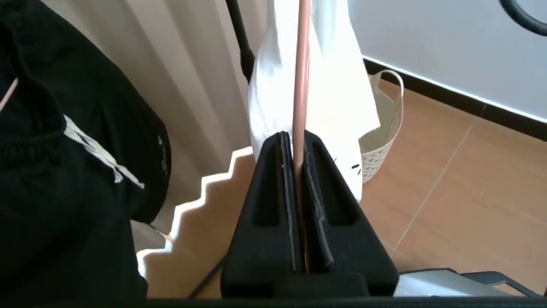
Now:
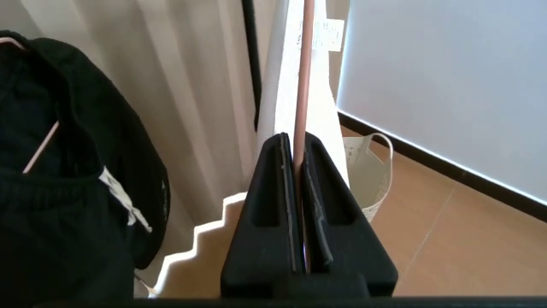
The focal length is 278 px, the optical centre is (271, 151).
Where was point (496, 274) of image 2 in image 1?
[513, 208]
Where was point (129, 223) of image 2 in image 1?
[116, 181]
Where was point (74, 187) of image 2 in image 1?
[35, 146]
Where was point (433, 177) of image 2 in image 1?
[450, 113]
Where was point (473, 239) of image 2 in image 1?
[490, 174]
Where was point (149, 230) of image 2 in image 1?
[142, 186]
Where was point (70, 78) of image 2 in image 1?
[15, 26]
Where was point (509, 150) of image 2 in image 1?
[539, 75]
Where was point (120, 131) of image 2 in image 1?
[95, 86]
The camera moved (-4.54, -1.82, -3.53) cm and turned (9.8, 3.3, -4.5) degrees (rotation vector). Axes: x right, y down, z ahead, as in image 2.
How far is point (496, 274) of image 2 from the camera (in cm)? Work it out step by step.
Same point in image 1: (513, 208)
Lens distortion: small
With the camera's turn undone = (513, 208) rotated by (-9.8, -3.3, 4.5) degrees = (492, 275)
Parallax in x = 492 - 496 = -4 px, too small to triangulate
Depth: about 106.5 cm
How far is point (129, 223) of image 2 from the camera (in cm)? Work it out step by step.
Same point in image 1: (116, 181)
Lens distortion: small
With the camera's turn undone = (116, 181) rotated by (-9.8, -3.3, 4.5) degrees = (85, 218)
Parallax in x = 85 - 129 = -44 px
Pixels from centre = 85 - 271 = -186 px
Depth = (focal length * move right - pixels from centre * move ahead) / parallax = (278 * (-4.54) - (-186) * (-3.53)) / (-44) = (-1262.12 - 656.58) / (-44) = -1918.7 / (-44) = 43.6 cm
